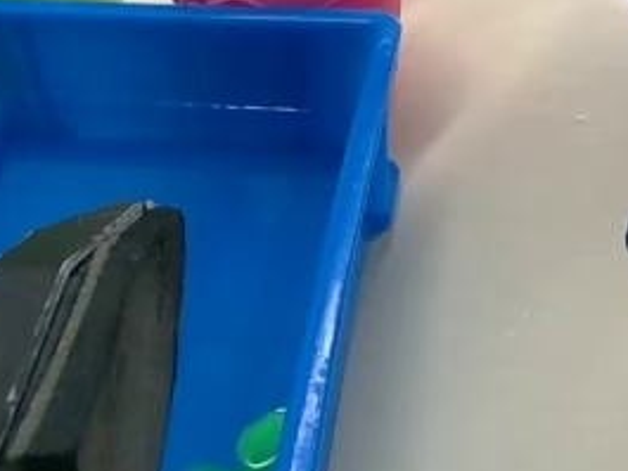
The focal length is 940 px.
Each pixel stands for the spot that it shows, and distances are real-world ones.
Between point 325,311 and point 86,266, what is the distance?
0.186 m

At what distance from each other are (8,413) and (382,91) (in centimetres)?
27.5

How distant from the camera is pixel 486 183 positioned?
0.403 metres

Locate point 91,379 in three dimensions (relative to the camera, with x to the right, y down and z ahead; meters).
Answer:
(-0.015, 0.010, 0.065)

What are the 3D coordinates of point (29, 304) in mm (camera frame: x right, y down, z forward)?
(-21, 5, 70)

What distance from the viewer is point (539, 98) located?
444mm

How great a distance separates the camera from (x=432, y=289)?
0.361 metres

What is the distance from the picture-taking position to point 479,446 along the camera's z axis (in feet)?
1.020

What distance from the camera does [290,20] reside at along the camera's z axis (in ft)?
1.180

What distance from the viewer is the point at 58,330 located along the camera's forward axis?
6.8cm

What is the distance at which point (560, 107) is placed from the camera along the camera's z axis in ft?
1.435

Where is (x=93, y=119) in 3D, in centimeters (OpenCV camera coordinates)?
(-9.8, -5.2, 42.0)

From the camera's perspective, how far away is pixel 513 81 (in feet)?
1.490

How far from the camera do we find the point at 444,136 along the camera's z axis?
425 millimetres

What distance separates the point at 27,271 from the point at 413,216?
0.321 meters
